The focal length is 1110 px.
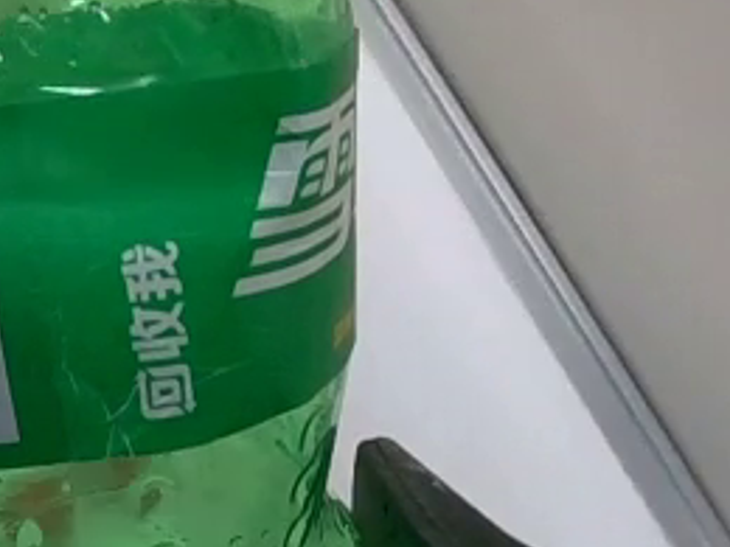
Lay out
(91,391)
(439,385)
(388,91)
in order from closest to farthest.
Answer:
1. (91,391)
2. (439,385)
3. (388,91)

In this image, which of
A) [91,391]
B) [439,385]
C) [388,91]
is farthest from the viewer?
[388,91]

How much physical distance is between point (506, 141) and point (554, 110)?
0.127 feet

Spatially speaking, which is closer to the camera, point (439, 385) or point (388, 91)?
point (439, 385)

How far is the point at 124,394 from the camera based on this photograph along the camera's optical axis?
0.327 feet

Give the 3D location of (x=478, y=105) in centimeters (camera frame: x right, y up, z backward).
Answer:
(6.1, 9.4, -64.4)

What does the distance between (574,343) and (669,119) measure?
123mm

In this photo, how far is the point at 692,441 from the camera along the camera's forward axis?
23.45 inches

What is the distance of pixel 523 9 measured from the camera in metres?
0.601

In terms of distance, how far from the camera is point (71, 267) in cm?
9.3

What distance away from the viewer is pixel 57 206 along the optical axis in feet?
0.299

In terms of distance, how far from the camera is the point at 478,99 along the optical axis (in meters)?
0.642

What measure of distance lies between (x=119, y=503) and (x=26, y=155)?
0.036 m

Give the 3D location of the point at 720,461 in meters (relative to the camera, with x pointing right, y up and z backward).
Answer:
(0.176, -0.095, -0.587)

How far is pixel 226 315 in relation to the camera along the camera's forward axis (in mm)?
101

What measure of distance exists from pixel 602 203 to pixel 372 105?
0.429 feet

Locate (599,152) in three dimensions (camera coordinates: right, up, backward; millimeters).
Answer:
(116, 61, -589)

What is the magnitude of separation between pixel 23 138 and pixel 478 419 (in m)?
0.474

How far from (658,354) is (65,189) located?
0.536 m

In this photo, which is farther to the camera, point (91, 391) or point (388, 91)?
point (388, 91)

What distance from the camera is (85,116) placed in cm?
9.1

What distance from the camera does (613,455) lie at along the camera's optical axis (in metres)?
0.578
